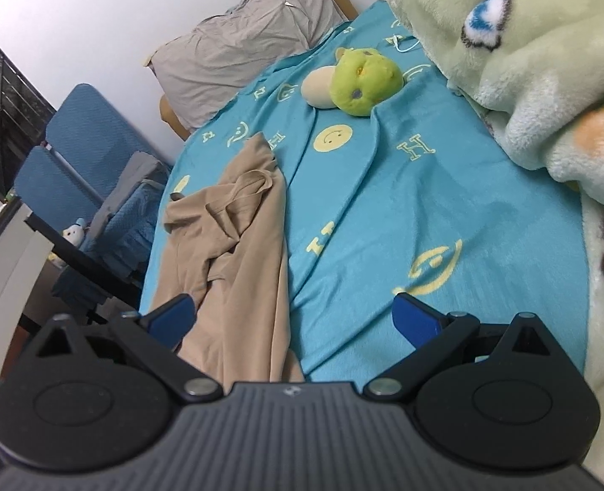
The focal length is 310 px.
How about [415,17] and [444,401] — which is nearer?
[444,401]

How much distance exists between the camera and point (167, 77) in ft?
3.00

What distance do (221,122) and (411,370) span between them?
92.8 cm

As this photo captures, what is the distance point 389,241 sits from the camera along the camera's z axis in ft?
0.97

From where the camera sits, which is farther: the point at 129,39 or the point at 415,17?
the point at 129,39

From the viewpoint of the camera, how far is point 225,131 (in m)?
0.79

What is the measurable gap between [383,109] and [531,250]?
27.7cm

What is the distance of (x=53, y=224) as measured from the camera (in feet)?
4.19

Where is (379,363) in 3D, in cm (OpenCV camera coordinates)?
(6.0, 9.2, 22.7)

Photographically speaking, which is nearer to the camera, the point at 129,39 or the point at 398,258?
the point at 398,258

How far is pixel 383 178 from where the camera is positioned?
0.36m

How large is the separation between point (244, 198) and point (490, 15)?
367 mm

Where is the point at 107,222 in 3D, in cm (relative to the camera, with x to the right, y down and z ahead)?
(-71.3, -7.3, 100.0)

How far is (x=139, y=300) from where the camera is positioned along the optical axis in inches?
37.33

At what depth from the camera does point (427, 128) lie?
0.38 m

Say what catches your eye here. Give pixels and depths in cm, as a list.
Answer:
- teal sheet [394,196]: 32.9 cm

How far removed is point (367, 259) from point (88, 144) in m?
1.41

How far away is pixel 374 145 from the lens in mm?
373
